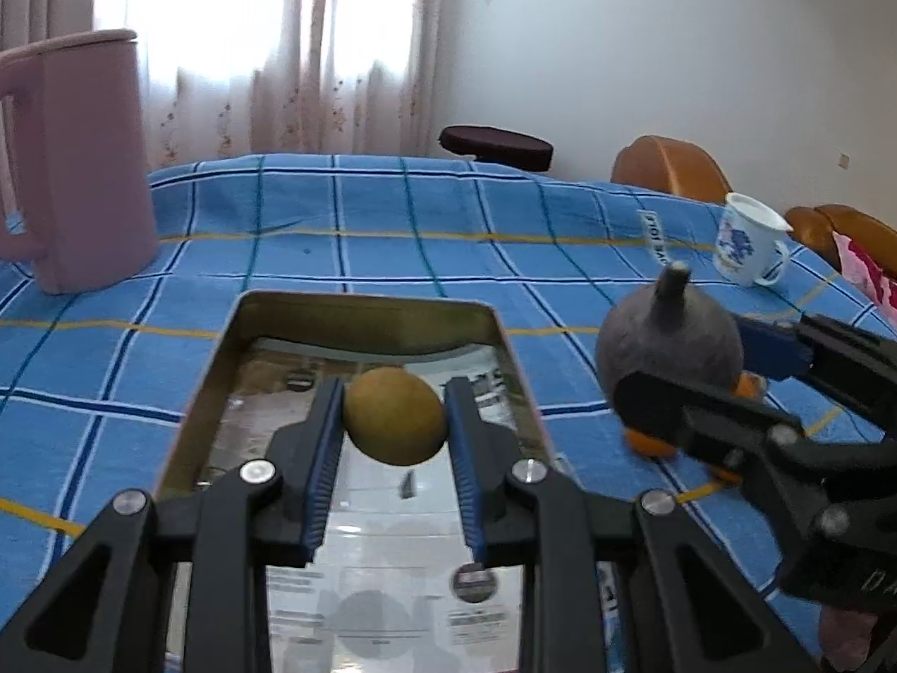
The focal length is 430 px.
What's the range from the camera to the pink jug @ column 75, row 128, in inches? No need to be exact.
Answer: 10 inches.
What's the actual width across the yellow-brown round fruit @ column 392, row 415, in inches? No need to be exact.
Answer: 1 inch.
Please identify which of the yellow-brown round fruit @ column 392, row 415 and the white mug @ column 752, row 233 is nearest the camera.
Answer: The yellow-brown round fruit.
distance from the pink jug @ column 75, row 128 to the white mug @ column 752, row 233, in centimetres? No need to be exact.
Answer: 70 centimetres.
